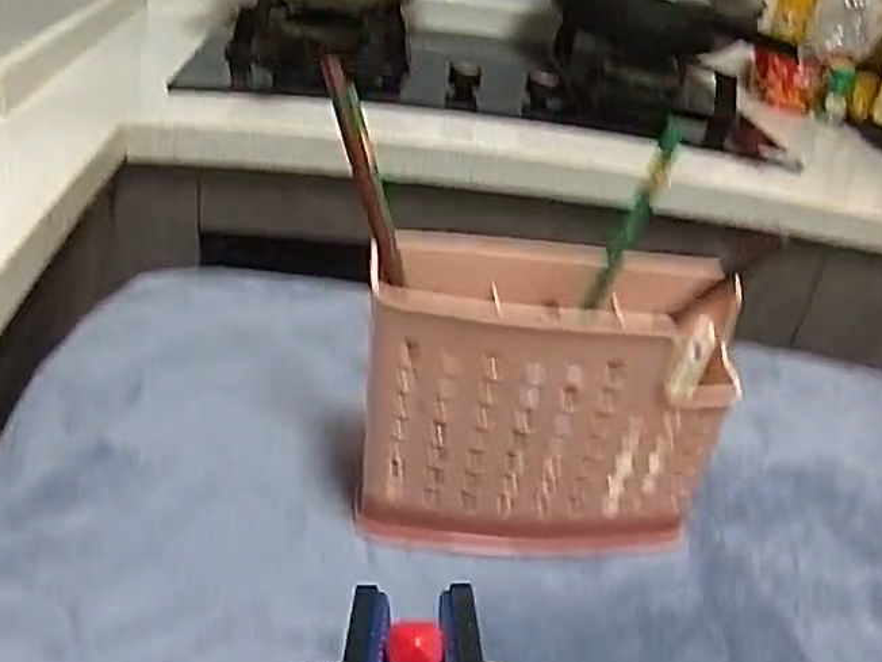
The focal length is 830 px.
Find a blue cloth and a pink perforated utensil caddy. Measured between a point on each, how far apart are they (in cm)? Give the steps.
Blue cloth: pixel (866, 634), depth ≈ 39.2 cm
Pink perforated utensil caddy: pixel (520, 420), depth ≈ 38.9 cm
Difference in the image plane ≈ 23.0 cm
Depth difference = 39.2 - 38.9 = 0.3 cm
Distance = √(difference in the image plane² + depth difference²) = √(23.0² + 0.3²) = 23.0 cm
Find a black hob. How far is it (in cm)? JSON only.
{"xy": [543, 90], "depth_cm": 91.5}
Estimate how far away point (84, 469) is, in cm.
44.5
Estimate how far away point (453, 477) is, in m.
0.411
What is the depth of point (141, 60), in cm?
94.5
